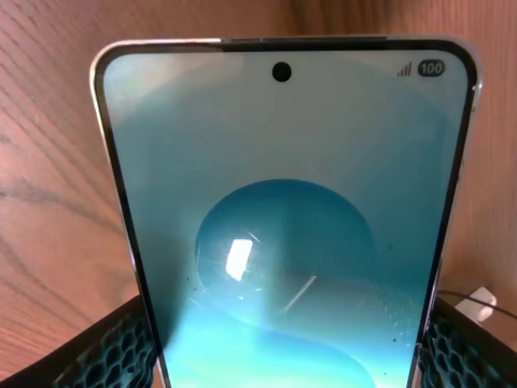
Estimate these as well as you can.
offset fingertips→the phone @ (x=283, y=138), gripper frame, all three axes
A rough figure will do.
For the tool tip to get to the phone @ (x=283, y=138), move it 0 inches right, 2 inches up and 0 inches back.
